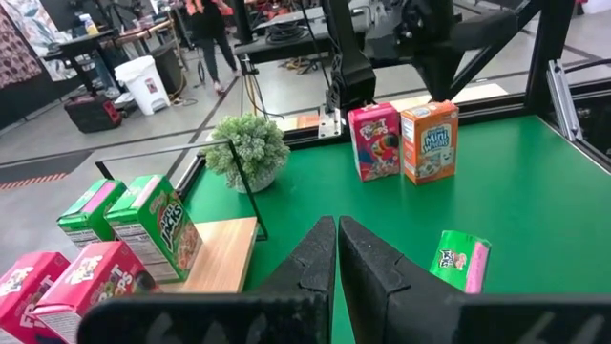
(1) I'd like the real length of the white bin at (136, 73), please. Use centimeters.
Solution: 61.8 cm.
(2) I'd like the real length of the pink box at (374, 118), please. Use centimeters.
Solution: 12.8 cm.
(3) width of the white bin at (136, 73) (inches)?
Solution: 14.2 in.
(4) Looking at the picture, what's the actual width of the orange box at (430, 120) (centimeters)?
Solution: 8.2 cm.
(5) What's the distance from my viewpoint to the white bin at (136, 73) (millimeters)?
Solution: 3391 mm.
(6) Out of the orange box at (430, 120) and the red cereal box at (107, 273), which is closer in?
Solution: The red cereal box.
